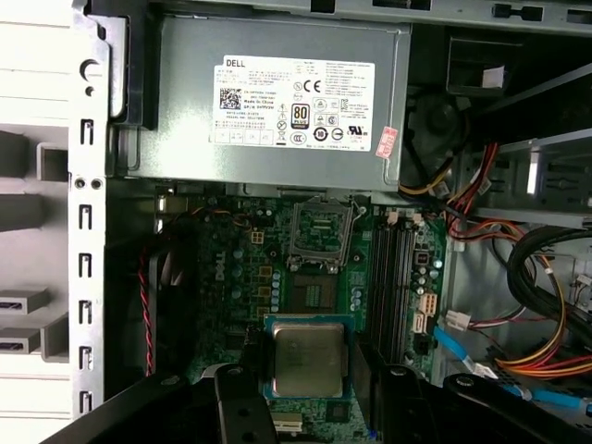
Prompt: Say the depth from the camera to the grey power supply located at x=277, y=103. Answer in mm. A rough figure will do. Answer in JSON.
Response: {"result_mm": 177}

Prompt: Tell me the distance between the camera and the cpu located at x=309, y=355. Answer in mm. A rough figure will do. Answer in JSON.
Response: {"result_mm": 156}

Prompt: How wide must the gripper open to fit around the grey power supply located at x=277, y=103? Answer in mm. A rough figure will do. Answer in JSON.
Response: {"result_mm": 78}

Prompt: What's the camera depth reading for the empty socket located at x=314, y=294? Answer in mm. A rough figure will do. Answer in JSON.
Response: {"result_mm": 331}

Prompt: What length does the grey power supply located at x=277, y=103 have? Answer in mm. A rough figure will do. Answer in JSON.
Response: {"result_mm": 118}

